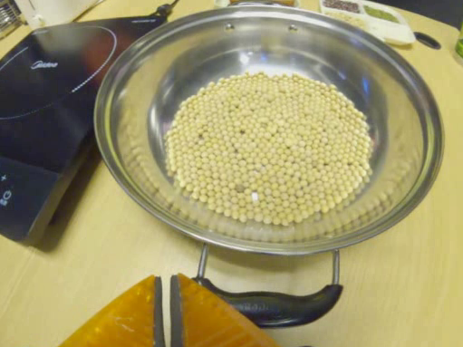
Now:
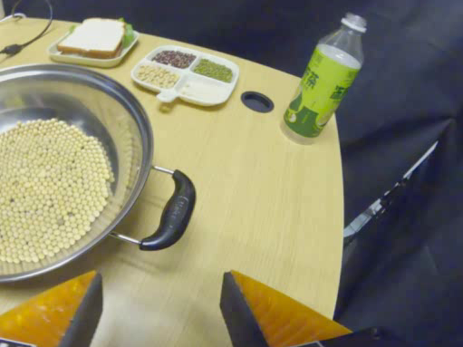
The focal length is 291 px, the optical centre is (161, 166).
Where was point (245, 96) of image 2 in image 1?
[416, 36]
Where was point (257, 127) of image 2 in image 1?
[442, 61]
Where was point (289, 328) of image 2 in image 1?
on the gripper
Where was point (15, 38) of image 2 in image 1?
[153, 1]
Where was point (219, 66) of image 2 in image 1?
[381, 11]
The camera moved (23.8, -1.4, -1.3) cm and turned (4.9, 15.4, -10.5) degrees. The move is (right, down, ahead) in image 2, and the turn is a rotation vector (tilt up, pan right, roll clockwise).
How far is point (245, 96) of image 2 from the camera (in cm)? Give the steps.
Match in image 1: (416, 36)
Lens distortion: too large to triangulate
Depth by eye ≈ 44.1 cm
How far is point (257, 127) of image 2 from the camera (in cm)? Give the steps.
Match in image 1: (442, 61)
Lens distortion: too large to triangulate
Depth by eye ≈ 39.2 cm
